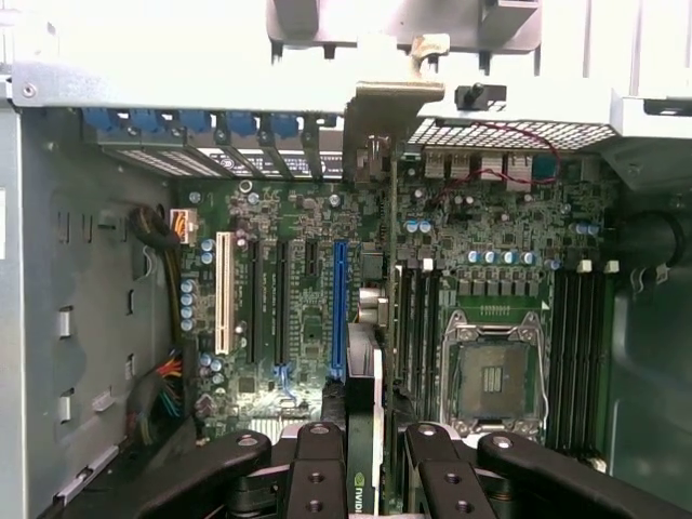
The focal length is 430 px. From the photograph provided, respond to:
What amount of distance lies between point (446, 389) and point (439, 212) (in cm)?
13.1

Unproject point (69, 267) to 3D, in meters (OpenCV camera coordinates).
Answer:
(-0.124, 0.001, 0.190)

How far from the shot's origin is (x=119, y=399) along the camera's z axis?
238mm

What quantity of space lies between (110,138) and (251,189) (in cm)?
11.9

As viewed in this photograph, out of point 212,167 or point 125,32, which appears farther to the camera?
point 125,32

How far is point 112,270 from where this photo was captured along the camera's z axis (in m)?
0.230

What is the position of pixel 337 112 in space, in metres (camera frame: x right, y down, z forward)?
(-0.003, -0.056, 0.157)

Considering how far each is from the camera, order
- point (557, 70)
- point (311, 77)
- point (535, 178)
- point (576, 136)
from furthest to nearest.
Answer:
point (557, 70), point (535, 178), point (576, 136), point (311, 77)

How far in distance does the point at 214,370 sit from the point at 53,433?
0.413 ft

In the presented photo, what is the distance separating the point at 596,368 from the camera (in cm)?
31.6

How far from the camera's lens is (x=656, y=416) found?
27.5 cm

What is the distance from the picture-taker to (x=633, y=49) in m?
0.327

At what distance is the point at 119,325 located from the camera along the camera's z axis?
0.780 feet

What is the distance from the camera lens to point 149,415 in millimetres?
247

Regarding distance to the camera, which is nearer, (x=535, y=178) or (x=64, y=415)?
(x=64, y=415)

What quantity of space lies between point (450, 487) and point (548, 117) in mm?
138

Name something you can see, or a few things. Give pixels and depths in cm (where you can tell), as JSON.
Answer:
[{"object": "empty processor socket", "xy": [492, 377], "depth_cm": 31.6}, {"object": "gpu", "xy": [367, 433]}]

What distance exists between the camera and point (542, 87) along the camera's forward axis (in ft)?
0.520
